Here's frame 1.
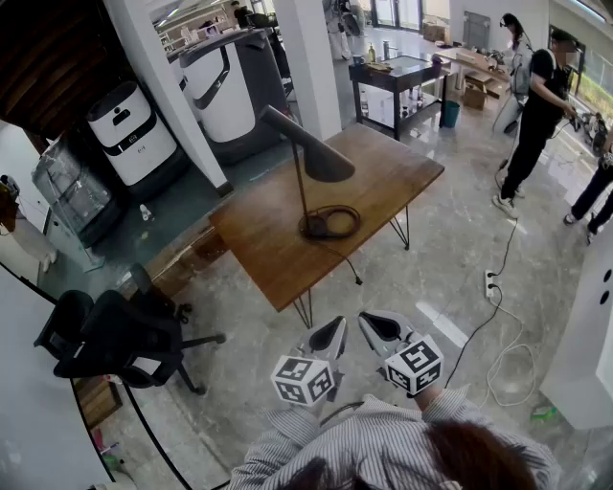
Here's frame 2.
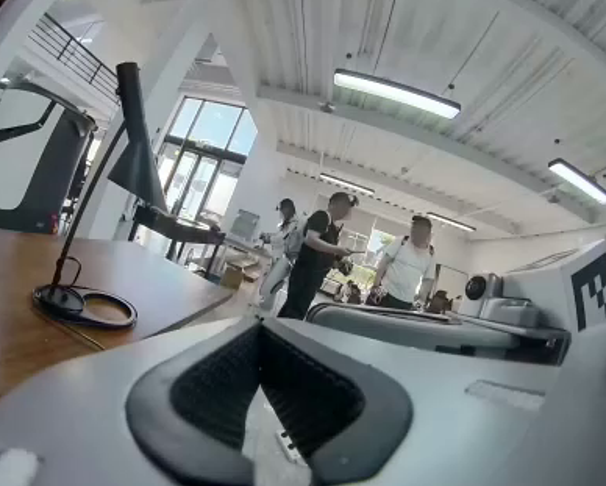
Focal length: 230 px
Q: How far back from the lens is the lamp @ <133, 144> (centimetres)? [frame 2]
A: approx. 36 centimeters
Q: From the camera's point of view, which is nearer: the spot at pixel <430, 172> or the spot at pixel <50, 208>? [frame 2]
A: the spot at pixel <50, 208>
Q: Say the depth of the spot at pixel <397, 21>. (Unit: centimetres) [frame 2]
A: approx. 136 centimeters
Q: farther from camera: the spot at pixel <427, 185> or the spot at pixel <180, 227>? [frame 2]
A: the spot at pixel <427, 185>
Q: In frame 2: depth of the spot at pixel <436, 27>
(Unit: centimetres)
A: approx. 130 centimeters
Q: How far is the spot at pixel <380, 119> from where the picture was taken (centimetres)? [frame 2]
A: approx. 267 centimeters
